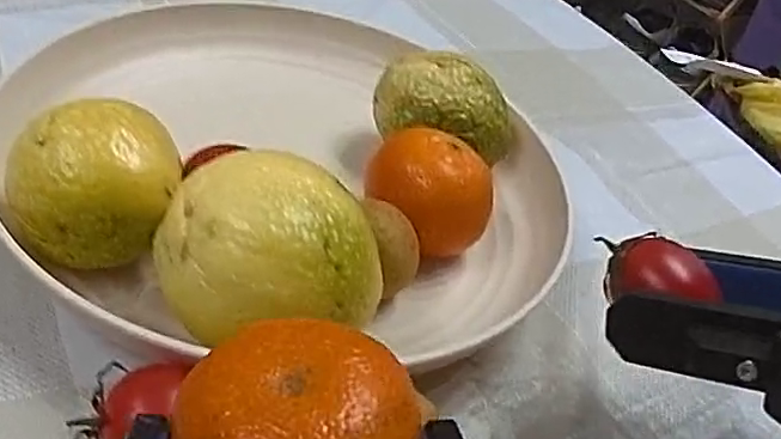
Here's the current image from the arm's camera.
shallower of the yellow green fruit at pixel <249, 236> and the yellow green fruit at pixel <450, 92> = yellow green fruit at pixel <249, 236>
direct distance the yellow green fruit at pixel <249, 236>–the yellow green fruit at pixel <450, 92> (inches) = 4.5
